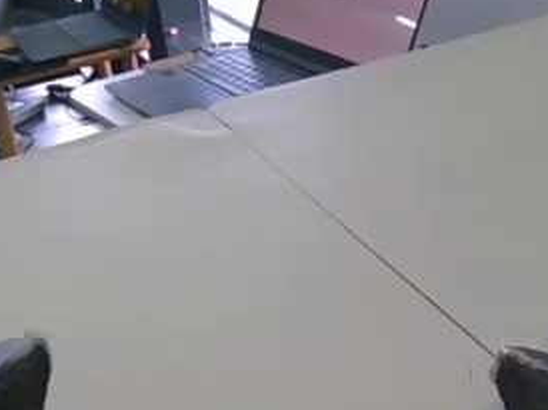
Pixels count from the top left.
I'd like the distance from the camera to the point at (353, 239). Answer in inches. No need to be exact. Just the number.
16
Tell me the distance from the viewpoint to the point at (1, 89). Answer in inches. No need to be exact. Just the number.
63
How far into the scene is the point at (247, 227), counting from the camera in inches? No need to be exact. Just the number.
17
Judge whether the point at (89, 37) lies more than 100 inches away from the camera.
no
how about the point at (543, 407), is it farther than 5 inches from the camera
no
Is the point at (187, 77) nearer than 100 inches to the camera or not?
yes
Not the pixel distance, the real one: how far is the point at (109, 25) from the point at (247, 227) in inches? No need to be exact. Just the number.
57
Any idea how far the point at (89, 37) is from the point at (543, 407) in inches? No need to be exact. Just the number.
68
